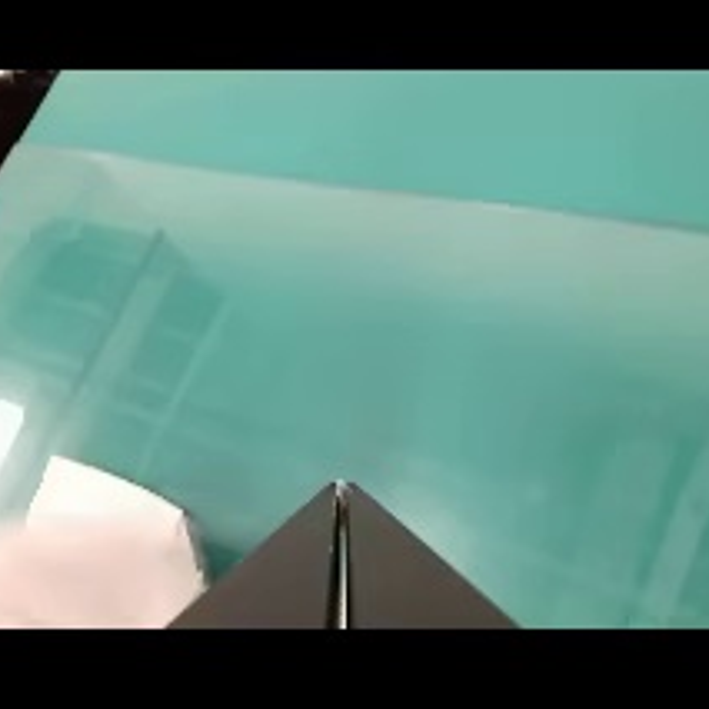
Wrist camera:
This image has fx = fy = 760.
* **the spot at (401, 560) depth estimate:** 0.127 meters
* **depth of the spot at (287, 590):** 0.112 meters
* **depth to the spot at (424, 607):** 0.110 meters
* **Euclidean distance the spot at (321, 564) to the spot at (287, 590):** 0.011 meters
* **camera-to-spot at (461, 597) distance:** 0.114 meters
